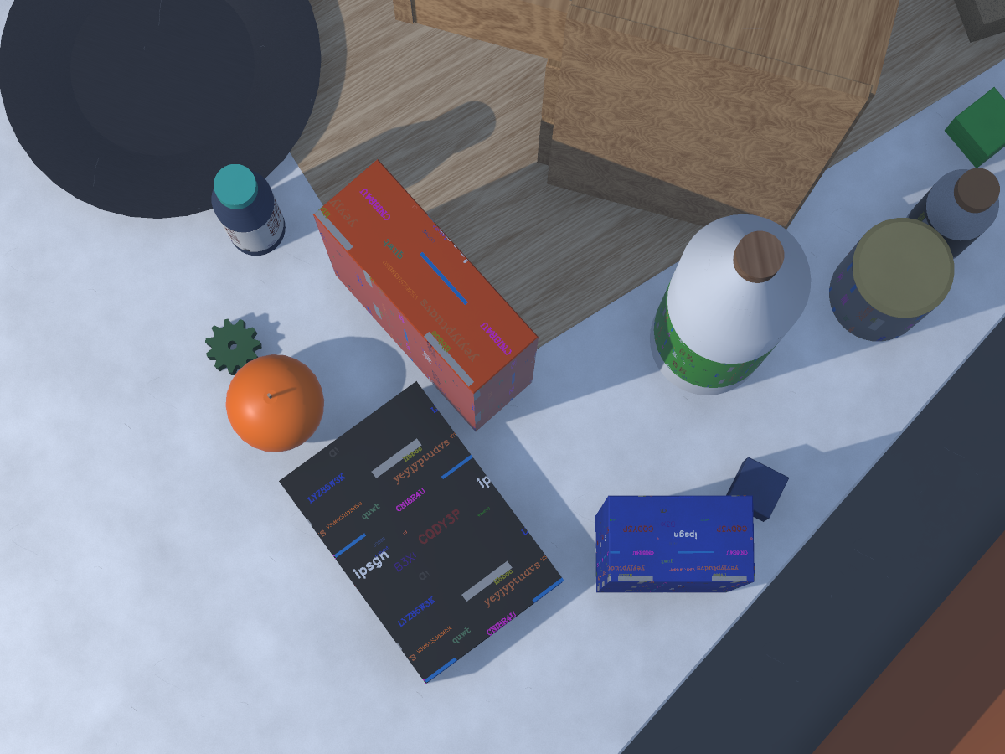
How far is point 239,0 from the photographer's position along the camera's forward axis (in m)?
1.588

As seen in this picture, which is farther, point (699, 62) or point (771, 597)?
point (771, 597)

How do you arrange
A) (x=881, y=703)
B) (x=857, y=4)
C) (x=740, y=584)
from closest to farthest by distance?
1. (x=857, y=4)
2. (x=740, y=584)
3. (x=881, y=703)

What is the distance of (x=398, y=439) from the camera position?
151.5cm

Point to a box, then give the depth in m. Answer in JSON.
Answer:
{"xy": [674, 544], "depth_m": 1.367}

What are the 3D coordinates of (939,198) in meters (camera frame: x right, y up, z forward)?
(0.317, 0.129, 1.465)

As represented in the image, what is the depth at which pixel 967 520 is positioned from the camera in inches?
97.34

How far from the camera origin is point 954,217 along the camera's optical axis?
145.7cm

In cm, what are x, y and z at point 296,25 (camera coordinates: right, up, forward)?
(-16.2, 27.5, 157.8)

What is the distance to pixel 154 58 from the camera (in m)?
1.583

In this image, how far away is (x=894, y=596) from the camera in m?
2.458

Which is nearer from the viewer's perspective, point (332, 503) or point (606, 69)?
point (606, 69)

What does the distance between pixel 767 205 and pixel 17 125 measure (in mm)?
581

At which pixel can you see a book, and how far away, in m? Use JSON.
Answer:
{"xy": [421, 532], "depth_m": 1.504}

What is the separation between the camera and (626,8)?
46.56 inches

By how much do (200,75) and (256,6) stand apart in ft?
0.231

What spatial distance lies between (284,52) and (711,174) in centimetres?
37.1

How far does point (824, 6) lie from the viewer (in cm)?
118.4

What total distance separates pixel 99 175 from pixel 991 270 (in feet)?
2.283
